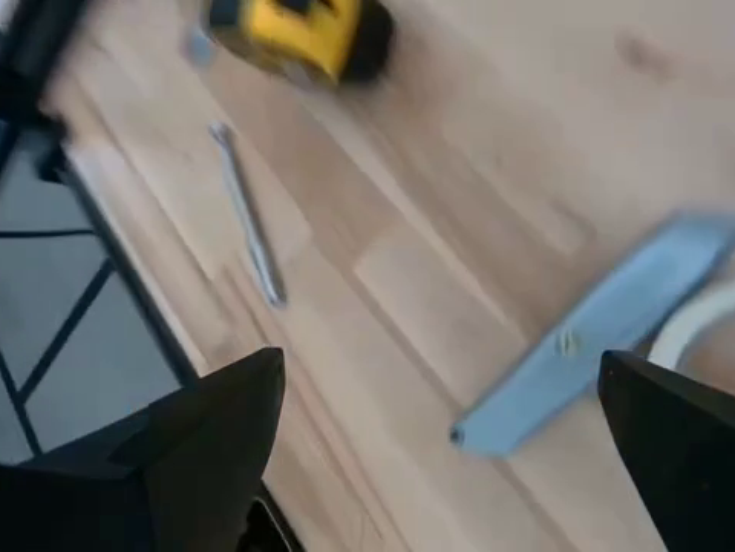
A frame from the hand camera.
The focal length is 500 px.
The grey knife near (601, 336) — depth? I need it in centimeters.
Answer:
Approx. 19.8cm.
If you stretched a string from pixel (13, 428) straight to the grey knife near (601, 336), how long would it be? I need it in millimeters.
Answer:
Approx. 2691mm.
